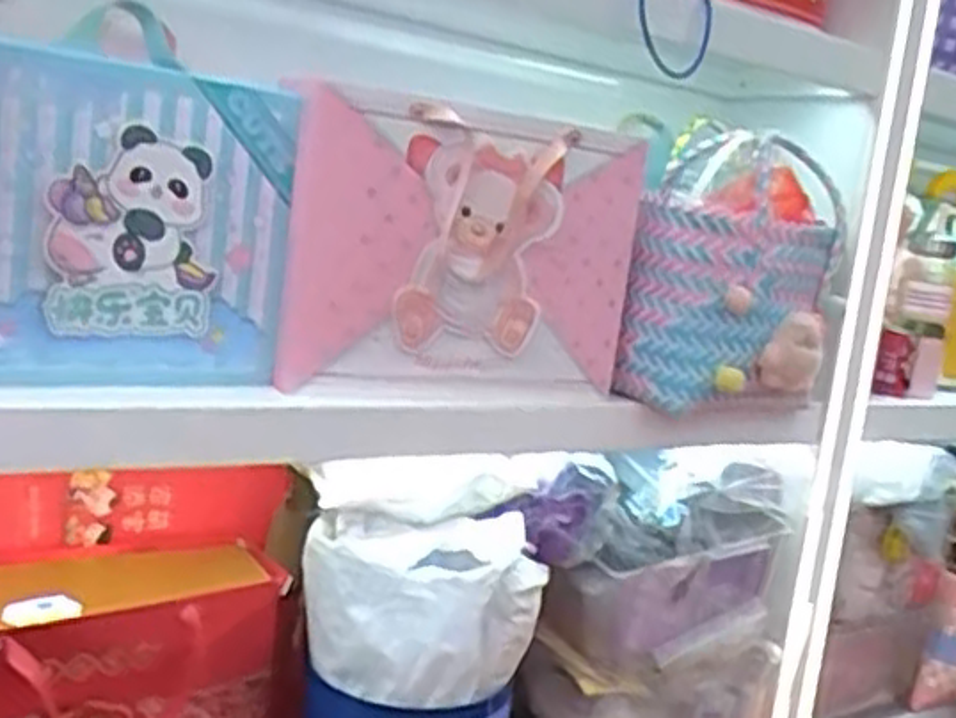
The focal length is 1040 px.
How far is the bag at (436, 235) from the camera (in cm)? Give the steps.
Edge pixels: (290, 230), (635, 230)
Physical size ≈ 30.7 cm
Apparent size = 635 − 290 = 345 px
Depth = focal length × physical size ÷ apparent size = 1040 × 30.7 ÷ 345 = 92.5 cm
